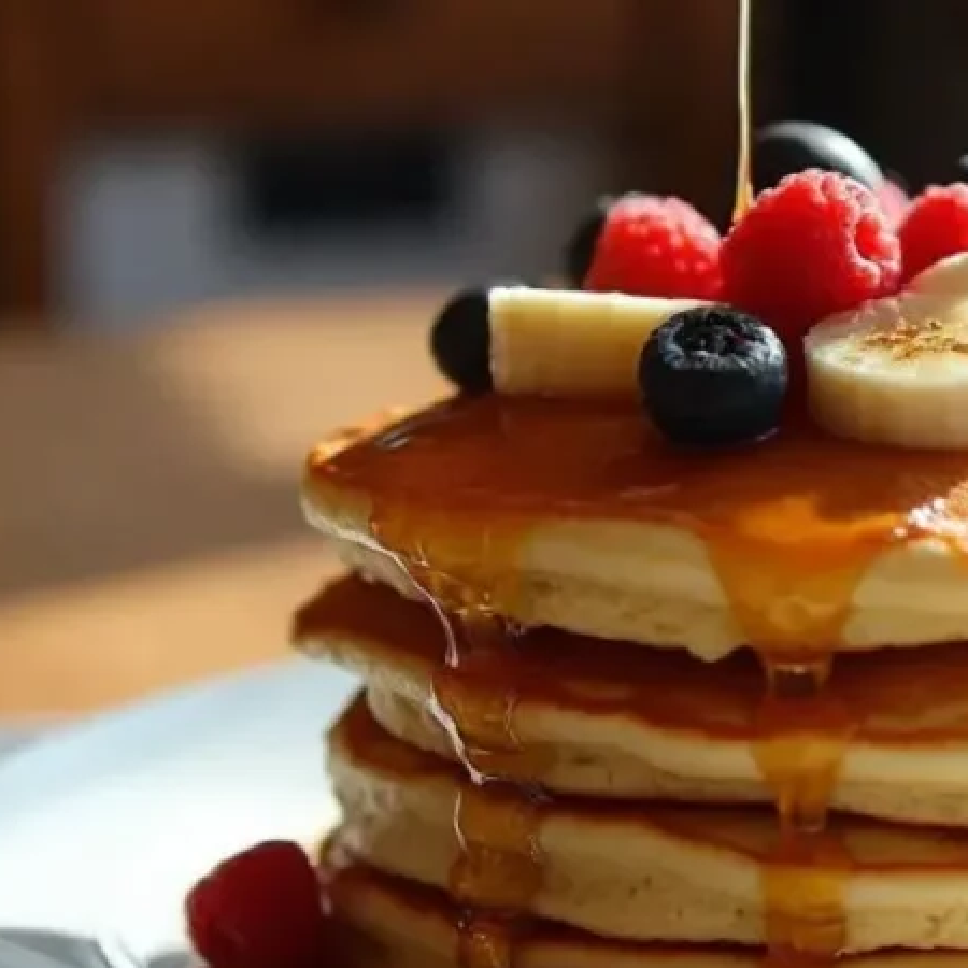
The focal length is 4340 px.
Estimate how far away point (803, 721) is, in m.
0.46
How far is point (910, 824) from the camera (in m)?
0.47
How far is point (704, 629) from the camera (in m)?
0.47
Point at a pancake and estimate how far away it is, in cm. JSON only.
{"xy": [902, 863], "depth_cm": 46.6}
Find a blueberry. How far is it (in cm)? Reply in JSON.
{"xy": [713, 377], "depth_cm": 46.9}
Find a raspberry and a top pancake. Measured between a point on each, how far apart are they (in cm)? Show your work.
Raspberry: at (809, 252), depth ≈ 49.5 cm
Top pancake: at (833, 523), depth ≈ 45.7 cm
Gap across the image ≈ 3.2 cm
Depth gap = 49.5 - 45.7 = 3.8 cm
Straight-line distance = √(gap across the image² + depth gap²) = √(3.2² + 3.8²) = 5.0 cm
